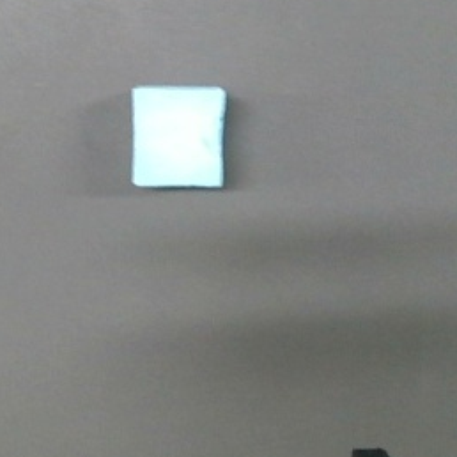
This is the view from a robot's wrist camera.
How broad is the blue block in cm? Leave out the unit.
5.8
How far away from the viewer does the blue block sit in cm? Leave out the unit.
44.6
